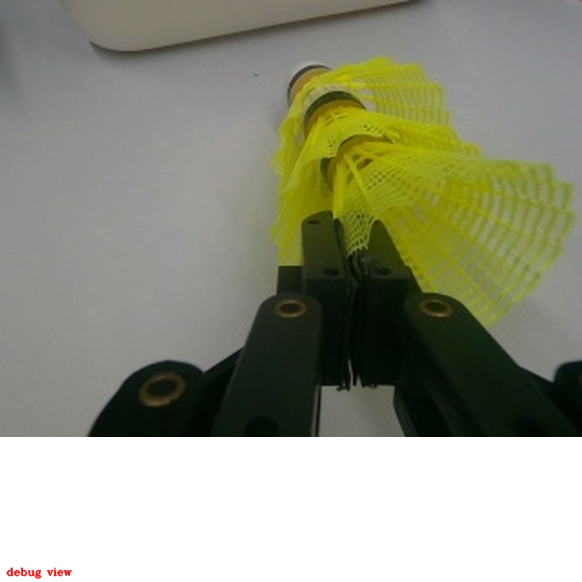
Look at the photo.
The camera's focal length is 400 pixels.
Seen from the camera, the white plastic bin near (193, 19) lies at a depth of eight inches.
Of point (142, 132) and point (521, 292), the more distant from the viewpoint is point (142, 132).
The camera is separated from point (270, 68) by nine inches.
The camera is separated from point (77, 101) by eight inches.
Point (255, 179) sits seven inches from the camera.
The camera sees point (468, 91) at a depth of eight inches.
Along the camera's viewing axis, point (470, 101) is eight inches out.
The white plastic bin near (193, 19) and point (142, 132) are three inches apart.
